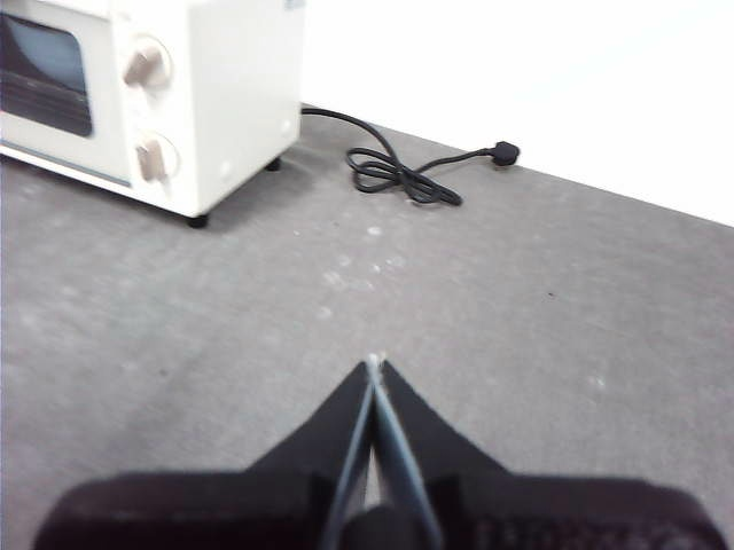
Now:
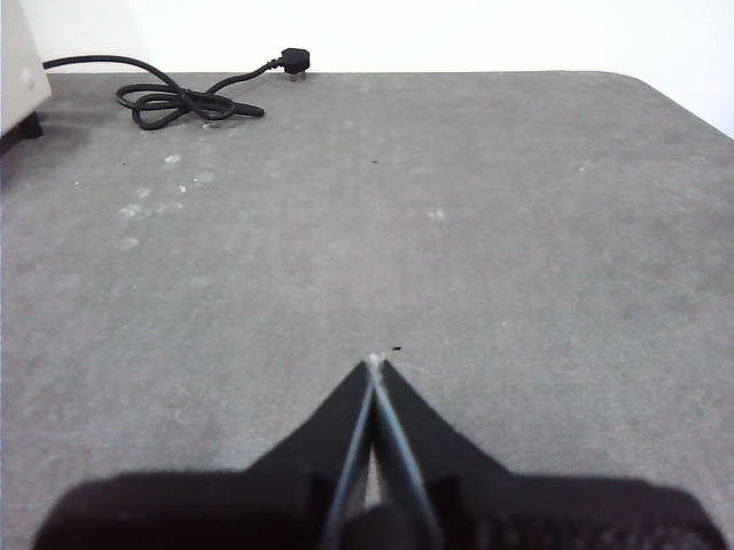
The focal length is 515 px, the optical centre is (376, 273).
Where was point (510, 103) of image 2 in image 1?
[709, 265]
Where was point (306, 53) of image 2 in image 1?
[517, 150]
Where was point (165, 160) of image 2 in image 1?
[368, 231]
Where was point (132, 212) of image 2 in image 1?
[332, 280]
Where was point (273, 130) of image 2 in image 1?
[465, 224]
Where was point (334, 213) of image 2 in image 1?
[499, 343]
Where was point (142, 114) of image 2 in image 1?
[361, 176]
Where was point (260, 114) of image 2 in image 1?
[458, 203]
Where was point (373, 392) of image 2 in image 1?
on the gripper
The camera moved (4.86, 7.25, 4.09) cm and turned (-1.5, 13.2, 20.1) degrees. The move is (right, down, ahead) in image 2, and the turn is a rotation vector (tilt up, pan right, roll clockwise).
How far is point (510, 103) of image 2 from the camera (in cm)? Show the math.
In image 1: (709, 265)
Lens distortion: small
With the camera's turn undone = (709, 265) rotated by (1.5, -13.2, -20.1) degrees = (541, 170)
Parallax in y = 170 - 103 = 67 px
Pixels from centre = 170 - 273 = -103 px
Depth = (focal length * move down - pixels from centre * move ahead) / parallax = (515 * 7.25 - (-103) * 4.09) / 67 = (3733.75 - (-421.27)) / 67 = 4155.02 / 67 = 62.0 cm
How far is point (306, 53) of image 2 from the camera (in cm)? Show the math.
In image 1: (517, 150)
Lens distortion: small
With the camera's turn undone = (517, 150) rotated by (1.5, -13.2, -20.1) degrees = (346, 119)
Parallax in y = 119 - 53 = 66 px
Pixels from centre = 119 - 273 = -154 px
Depth = (focal length * move down - pixels from centre * move ahead) / parallax = (515 * 7.25 - (-154) * 4.09) / 66 = (3733.75 - (-629.86)) / 66 = 4363.61 / 66 = 66.1 cm
